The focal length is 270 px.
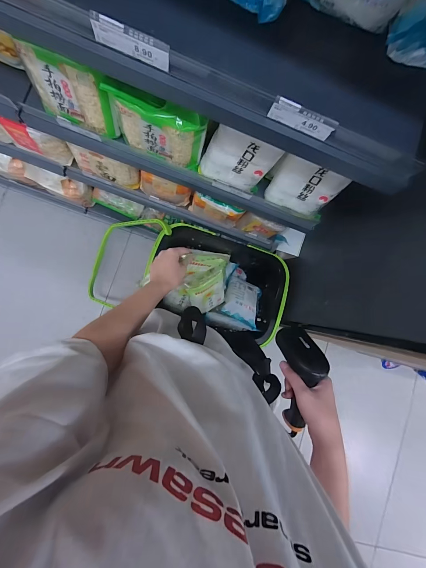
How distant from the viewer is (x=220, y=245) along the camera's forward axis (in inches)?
43.60

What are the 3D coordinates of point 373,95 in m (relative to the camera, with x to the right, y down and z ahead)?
(0.297, -0.350, 0.506)

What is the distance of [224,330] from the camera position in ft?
3.568

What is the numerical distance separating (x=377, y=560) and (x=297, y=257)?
5.890ft

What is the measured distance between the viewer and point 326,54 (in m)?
0.498

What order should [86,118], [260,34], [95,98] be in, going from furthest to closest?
[86,118]
[95,98]
[260,34]

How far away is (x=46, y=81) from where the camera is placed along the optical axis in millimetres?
556

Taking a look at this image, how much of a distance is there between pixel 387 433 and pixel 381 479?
287mm

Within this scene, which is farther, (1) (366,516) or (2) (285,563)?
(1) (366,516)

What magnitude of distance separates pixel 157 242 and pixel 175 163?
379 mm

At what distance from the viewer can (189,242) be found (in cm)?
106.6

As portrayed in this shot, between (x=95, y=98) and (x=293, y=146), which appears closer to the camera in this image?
(x=293, y=146)

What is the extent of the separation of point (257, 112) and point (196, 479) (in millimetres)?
480

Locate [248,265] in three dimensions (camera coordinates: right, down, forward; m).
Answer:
(0.170, -0.088, 1.296)

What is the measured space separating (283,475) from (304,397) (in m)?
0.156

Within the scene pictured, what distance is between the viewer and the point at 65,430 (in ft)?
0.715

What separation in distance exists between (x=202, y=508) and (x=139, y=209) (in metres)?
1.166

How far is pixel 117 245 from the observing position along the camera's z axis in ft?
4.452

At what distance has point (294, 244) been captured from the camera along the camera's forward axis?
1234 mm

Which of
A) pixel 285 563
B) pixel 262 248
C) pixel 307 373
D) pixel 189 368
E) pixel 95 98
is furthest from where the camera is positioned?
pixel 262 248

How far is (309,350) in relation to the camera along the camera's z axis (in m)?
0.447

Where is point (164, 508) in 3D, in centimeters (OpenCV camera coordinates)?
(-3.2, 14.9, 18.2)

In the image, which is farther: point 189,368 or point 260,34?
point 260,34
